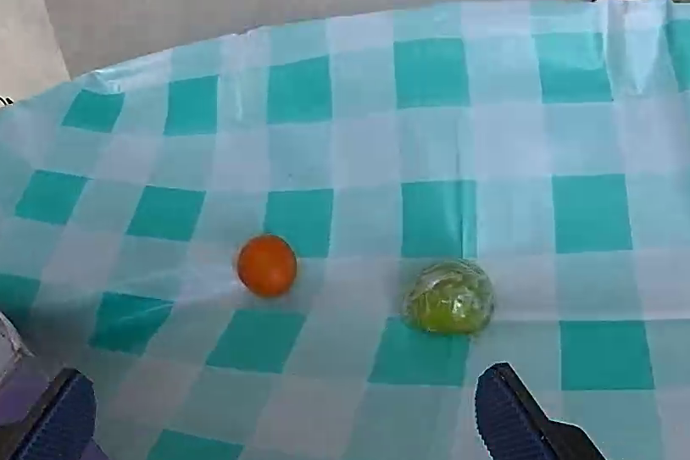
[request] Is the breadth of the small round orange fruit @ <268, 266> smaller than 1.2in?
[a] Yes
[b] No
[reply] b
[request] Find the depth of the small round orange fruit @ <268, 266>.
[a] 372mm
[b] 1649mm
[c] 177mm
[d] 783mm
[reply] a
